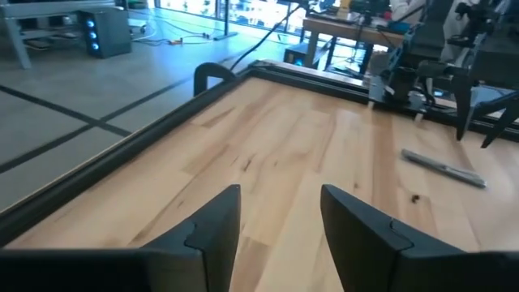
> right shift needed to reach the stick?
Yes.
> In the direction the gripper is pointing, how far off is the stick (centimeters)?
29.8 cm.
